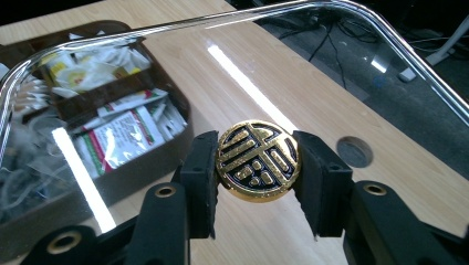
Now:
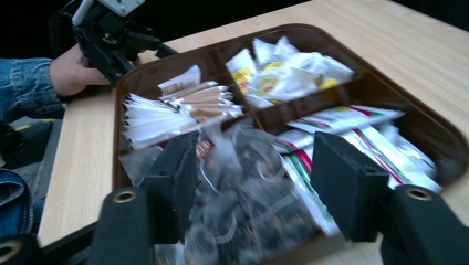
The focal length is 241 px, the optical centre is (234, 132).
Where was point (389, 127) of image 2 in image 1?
[162, 104]
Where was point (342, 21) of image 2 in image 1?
[172, 11]
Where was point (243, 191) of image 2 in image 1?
[32, 167]
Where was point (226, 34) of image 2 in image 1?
[61, 23]
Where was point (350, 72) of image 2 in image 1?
[147, 62]
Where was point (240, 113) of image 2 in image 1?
[44, 105]
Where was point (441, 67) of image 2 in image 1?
[232, 53]
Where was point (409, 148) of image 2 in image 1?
[176, 118]
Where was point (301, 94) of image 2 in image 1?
[101, 84]
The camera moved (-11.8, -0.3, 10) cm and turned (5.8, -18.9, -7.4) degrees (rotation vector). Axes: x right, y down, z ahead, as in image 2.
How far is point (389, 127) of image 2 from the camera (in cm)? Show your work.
Match in image 1: (162, 104)
Lens distortion: small
Corrected for the turn = (162, 104) rotated by (-5.8, 18.9, 7.4) degrees = (246, 126)
Shift in x = 246 - 389 = -143 px
Pixels from centre = 246 - 234 = 12 px
Depth = (focal length · move right - pixels from centre · move ahead) / shift = (241 · (-11.8) - 12 · 10) / (-143) = (-2843.8 - 120) / (-143) = -2963.8 / (-143) = 20.7 cm
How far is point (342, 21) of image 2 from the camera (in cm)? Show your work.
Match in image 1: (172, 11)
Lens distortion: small
Corrected for the turn = (172, 11) rotated by (-5.8, 18.9, 7.4) degrees = (267, 41)
Shift in x = 267 - 342 = -75 px
Pixels from centre = 267 - 234 = 33 px
Depth = (focal length · move right - pixels from centre · move ahead) / shift = (241 · (-11.8) - 33 · 10) / (-75) = (-2843.8 - 330) / (-75) = -3173.8 / (-75) = 42.3 cm
